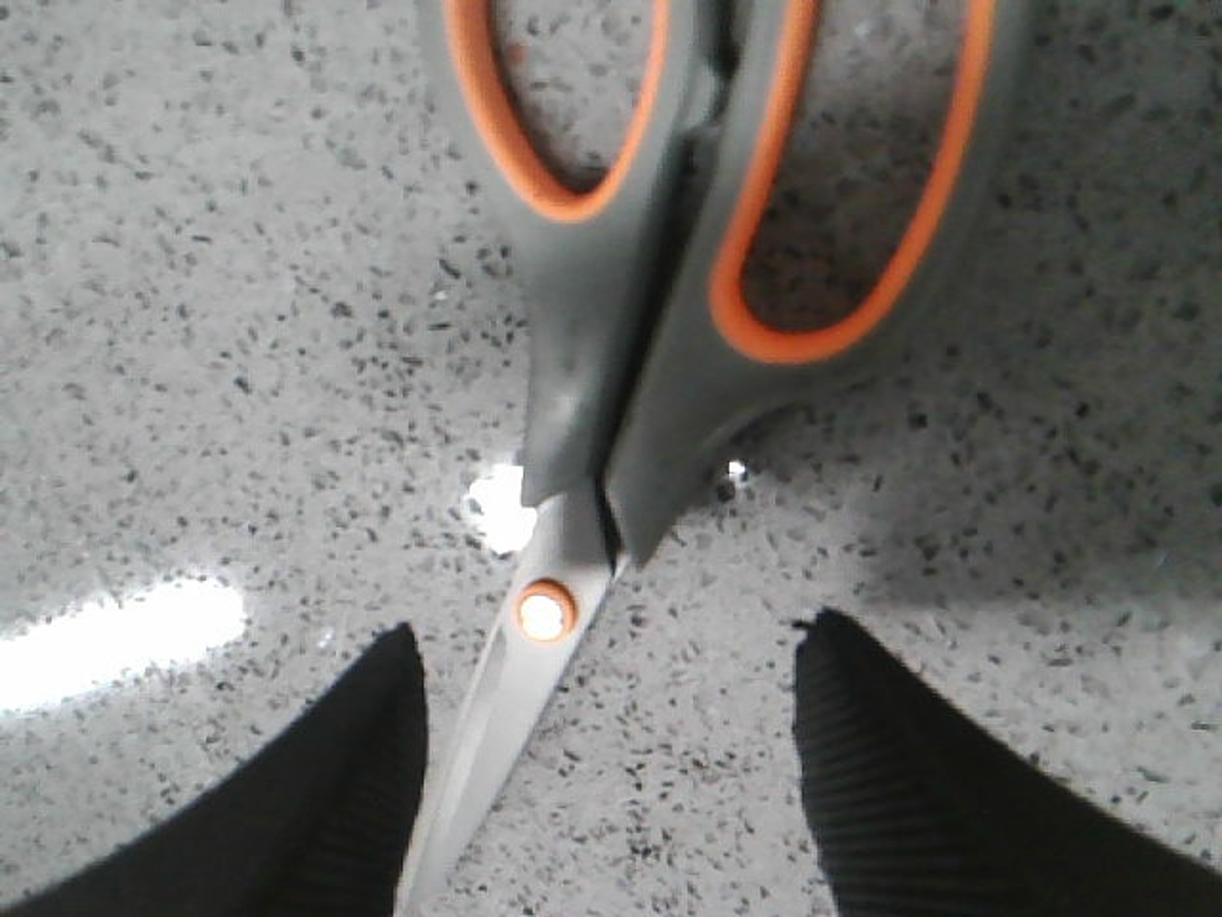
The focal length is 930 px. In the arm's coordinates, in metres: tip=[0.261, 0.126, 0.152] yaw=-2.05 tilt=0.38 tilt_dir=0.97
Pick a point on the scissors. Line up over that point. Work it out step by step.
Scissors: at (655, 362)
Going straight down, the gripper lands at: (701, 570)
Error right in the picture: about -0.003 m
Error up in the picture: about 0.037 m
Picture right, in the arm's axes = (cos(yaw), sin(yaw)) = (cos(-2.05), sin(-2.05)) = (-0.461, -0.887)
Picture up, in the arm's axes = (-sin(yaw), cos(yaw)) = (0.887, -0.461)
Move = error right * picture right + error up * picture up = -0.003 * (-0.461, -0.887) + 0.037 * (0.887, -0.461) = (0.034, -0.014) m
Target = tip + move = (0.261, 0.126) + (0.034, -0.014) = (0.295, 0.112) m
Length of the move = sqrt(0.034^2 + (-0.014)^2) = 0.037 m
Lined up to begin with (within 0.02 m)? 0.037 >= 0.02, so no
